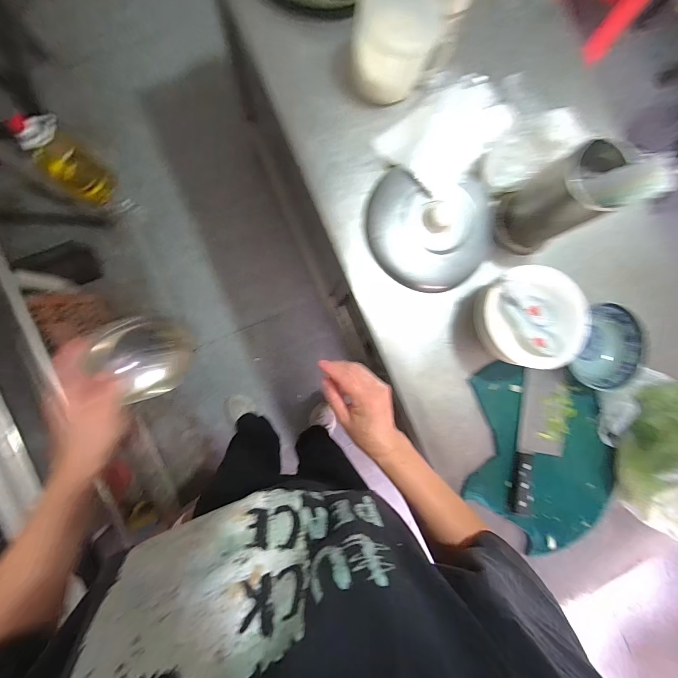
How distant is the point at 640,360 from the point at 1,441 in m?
1.015

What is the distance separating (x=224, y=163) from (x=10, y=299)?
2.603 ft

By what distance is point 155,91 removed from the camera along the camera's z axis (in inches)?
46.25

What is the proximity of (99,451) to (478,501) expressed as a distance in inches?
21.39

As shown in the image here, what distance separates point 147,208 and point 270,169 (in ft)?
1.724

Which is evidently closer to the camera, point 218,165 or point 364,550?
point 364,550

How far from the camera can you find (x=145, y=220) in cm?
123.4

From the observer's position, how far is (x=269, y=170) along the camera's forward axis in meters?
1.159

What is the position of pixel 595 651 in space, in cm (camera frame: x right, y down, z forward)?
(115.5, 140.8, 143.7)

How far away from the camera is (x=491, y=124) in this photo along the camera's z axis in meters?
0.558

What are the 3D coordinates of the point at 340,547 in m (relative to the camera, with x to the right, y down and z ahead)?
(0.001, 0.154, 0.235)

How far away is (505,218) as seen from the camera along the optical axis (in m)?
0.553

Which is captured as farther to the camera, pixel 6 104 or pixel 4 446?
pixel 6 104

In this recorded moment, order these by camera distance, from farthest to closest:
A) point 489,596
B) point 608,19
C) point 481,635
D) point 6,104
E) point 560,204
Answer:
point 608,19, point 6,104, point 560,204, point 489,596, point 481,635

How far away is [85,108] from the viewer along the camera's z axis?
1.254 m

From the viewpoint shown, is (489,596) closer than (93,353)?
Yes

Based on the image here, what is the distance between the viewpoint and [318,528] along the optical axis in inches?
10.74

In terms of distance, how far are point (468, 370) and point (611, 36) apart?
5.553 ft

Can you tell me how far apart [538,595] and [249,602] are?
0.860 feet

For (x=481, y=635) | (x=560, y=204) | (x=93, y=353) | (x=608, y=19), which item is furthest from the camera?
(x=608, y=19)

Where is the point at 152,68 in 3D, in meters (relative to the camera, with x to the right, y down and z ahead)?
(-0.784, -1.140, 1.342)

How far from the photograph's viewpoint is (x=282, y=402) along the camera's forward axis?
1218 mm

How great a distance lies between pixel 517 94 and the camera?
1.807 feet
